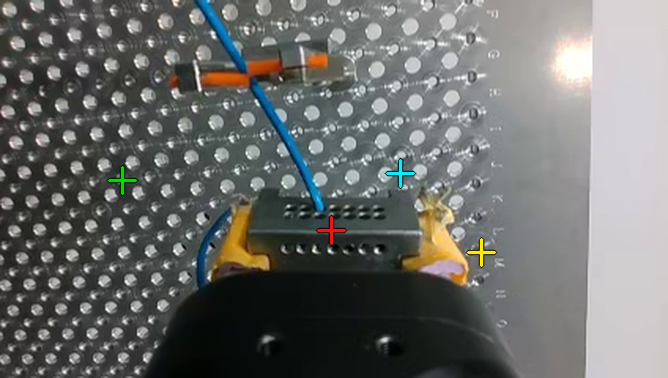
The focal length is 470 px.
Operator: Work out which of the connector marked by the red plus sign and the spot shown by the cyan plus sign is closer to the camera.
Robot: The connector marked by the red plus sign
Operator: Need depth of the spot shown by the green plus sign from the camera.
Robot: Around 0.334 m
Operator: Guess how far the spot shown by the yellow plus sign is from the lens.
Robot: Around 0.312 m
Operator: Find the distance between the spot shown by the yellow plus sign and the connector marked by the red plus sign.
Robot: Around 0.199 m
